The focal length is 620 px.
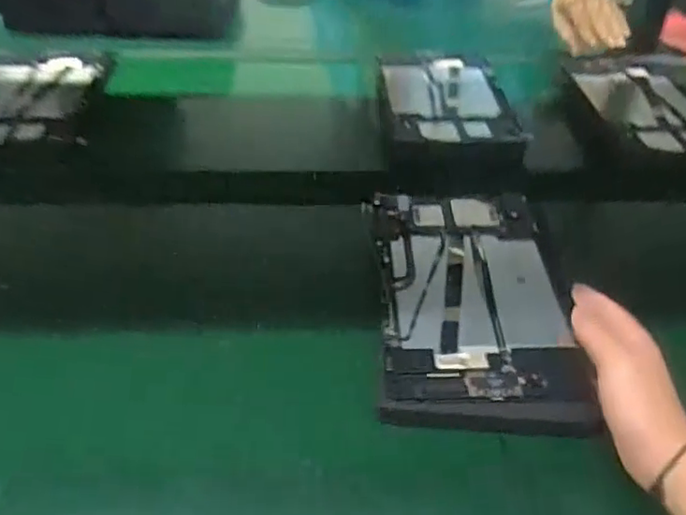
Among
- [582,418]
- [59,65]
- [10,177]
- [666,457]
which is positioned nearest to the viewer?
[666,457]

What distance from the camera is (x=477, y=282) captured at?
0.51m

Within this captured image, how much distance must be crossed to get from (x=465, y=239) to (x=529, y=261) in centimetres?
6.0

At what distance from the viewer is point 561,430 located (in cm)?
43.7

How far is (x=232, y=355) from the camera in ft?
1.93

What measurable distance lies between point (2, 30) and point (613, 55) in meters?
0.86

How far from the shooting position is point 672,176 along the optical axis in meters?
0.69

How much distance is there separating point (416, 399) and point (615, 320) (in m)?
0.14

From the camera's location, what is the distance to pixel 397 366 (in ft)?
1.47

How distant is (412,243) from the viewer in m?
0.55

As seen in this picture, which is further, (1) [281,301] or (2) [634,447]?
(1) [281,301]

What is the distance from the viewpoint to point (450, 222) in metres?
0.58

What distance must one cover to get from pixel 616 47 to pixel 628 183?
20.6 centimetres

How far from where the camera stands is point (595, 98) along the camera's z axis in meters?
0.83

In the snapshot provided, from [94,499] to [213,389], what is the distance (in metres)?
0.13

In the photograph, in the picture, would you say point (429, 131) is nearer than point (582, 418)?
No

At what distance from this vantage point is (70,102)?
74.8 cm

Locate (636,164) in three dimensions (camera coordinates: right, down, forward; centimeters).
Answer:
(34.2, -10.8, 71.2)

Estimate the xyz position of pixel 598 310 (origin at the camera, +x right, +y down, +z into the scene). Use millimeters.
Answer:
(179, 37, 429)

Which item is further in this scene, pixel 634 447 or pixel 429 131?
pixel 429 131

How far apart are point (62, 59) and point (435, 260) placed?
1.955 ft

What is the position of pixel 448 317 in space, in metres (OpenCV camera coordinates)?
(0.084, 0.048, 0.487)

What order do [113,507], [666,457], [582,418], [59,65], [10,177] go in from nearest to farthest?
[666,457], [582,418], [113,507], [10,177], [59,65]
